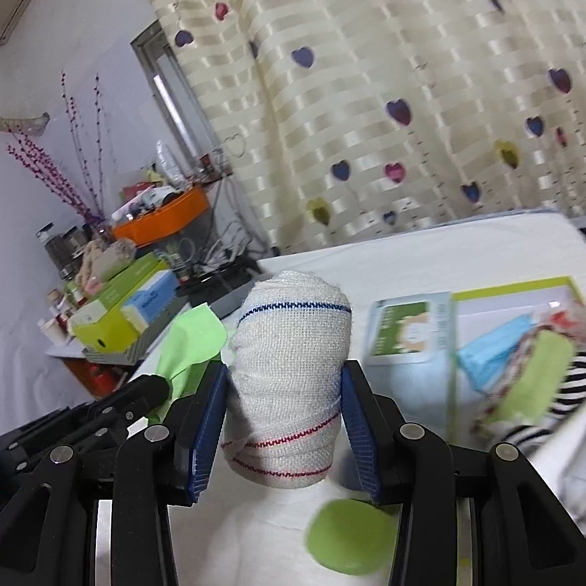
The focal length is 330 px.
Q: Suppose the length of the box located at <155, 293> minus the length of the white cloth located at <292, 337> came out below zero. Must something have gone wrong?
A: Yes
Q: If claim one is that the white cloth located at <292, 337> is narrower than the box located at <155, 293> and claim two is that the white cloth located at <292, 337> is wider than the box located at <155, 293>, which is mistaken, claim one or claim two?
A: Claim two
